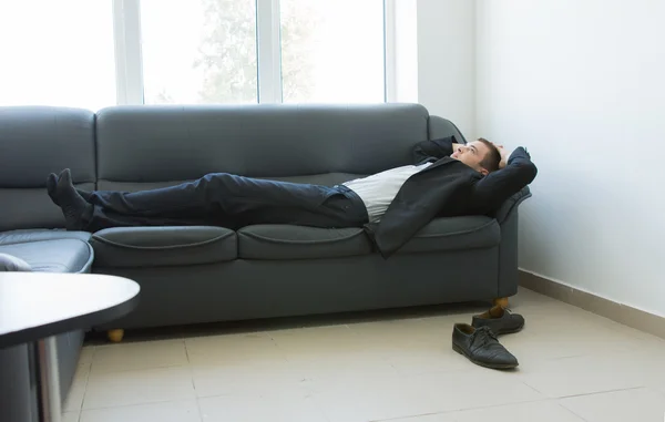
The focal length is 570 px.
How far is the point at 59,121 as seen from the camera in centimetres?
255

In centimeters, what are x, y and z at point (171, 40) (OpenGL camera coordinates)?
(-93, 99, -328)

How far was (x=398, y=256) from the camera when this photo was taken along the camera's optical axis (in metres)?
2.30

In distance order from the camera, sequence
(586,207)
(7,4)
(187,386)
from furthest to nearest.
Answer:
(7,4), (586,207), (187,386)

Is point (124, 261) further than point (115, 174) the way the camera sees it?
No

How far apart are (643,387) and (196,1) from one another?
2.94m

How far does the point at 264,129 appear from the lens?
8.98 ft

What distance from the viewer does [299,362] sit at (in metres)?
1.85

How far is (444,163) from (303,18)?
156 centimetres

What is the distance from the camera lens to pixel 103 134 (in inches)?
102

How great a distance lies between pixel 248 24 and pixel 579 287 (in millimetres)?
2313

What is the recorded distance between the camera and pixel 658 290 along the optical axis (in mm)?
2090

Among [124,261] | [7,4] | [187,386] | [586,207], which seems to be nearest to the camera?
[187,386]

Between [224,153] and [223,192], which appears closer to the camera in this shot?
[223,192]

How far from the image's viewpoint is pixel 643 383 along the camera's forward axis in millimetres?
1638

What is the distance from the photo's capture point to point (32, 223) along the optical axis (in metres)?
2.39

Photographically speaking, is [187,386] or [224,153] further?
[224,153]

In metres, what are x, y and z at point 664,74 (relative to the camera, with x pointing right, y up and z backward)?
(1.18, 0.48, -2.01)

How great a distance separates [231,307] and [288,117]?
106cm

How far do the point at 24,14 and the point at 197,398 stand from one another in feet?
8.27

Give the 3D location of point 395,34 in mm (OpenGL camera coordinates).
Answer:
(399, 1123, -3613)

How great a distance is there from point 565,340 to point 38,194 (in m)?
2.23

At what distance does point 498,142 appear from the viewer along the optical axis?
10.5 feet
